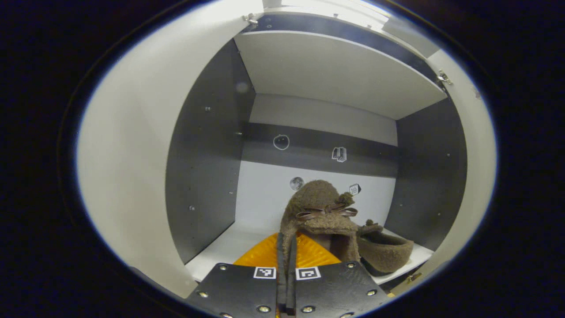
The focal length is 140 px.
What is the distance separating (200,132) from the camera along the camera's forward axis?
161 mm

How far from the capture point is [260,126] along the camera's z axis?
38.4 cm

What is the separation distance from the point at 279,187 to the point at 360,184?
24.4 centimetres

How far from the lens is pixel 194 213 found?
162 mm

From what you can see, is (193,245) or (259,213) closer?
(193,245)

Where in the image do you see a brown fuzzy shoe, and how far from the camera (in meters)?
(324, 207), 0.138 meters

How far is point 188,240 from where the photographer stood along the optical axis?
13.4 centimetres

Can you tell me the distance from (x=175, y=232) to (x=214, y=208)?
128 millimetres

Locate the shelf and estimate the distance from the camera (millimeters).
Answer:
(229,247), 226 millimeters

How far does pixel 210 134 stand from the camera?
191 mm

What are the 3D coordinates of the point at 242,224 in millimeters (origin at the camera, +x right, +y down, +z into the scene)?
(-118, 211, 364)

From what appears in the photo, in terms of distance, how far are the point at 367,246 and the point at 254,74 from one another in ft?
1.62

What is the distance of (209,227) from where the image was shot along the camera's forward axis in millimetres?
211

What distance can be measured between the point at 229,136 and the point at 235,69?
0.16 m

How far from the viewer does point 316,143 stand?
0.38m

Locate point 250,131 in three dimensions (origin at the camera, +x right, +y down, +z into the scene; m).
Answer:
(-0.093, -0.094, 0.383)

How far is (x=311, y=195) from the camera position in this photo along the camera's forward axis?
0.568 ft

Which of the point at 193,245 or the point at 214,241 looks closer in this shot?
the point at 193,245
